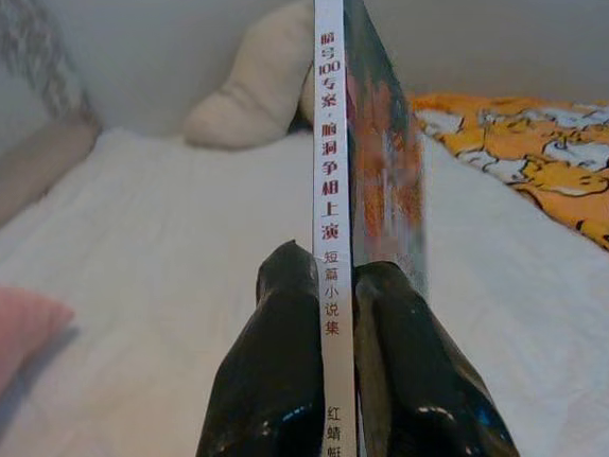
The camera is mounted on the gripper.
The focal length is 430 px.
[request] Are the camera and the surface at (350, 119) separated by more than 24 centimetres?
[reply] no
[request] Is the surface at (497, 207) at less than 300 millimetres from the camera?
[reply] no
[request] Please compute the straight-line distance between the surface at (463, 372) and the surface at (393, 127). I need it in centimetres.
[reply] 11.0 centimetres
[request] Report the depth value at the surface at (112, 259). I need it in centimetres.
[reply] 53.2 centimetres
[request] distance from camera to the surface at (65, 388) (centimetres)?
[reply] 34.4 centimetres
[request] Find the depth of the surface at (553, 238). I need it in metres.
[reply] 0.556 metres
